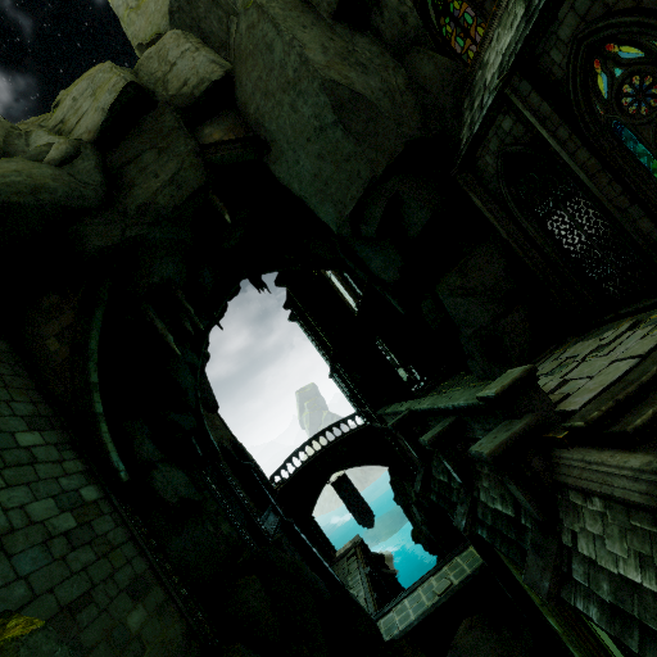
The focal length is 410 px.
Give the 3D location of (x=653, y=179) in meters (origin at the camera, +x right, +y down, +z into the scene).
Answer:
(5.89, -2.67, 7.66)

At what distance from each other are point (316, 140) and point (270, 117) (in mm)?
1699

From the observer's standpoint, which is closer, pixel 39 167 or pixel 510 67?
pixel 510 67

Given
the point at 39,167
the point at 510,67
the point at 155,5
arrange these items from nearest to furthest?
1. the point at 510,67
2. the point at 39,167
3. the point at 155,5

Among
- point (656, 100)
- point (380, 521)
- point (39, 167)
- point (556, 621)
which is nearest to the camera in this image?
point (556, 621)

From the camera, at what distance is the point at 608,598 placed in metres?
5.36

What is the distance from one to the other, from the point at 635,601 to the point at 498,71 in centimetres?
1007

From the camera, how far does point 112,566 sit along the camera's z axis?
916 cm

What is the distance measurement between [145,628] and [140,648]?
54 cm

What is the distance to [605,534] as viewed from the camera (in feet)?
18.2

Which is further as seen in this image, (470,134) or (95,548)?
(470,134)

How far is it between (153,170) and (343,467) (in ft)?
78.6

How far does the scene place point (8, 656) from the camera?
424 centimetres

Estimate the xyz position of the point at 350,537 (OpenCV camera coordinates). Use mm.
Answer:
(3833, 36064, 68399)

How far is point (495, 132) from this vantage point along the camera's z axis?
400 inches

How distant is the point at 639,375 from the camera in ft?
21.1

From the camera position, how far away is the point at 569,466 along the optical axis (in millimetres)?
6408

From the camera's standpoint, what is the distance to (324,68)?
449 inches

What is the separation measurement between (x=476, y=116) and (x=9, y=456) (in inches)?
530

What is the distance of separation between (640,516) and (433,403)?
7.62 metres

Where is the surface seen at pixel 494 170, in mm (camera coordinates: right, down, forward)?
(4278, -4034, 10893)

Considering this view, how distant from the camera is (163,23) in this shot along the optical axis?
14458 millimetres

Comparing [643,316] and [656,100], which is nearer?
[643,316]
